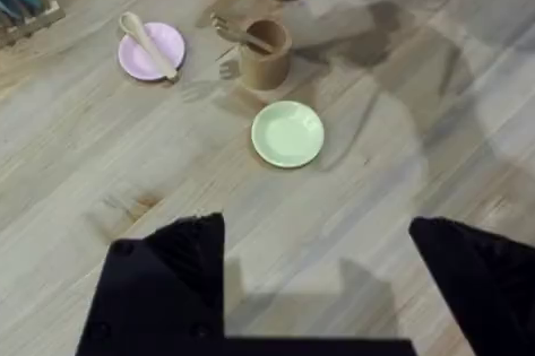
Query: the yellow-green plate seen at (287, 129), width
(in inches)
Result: 3.1
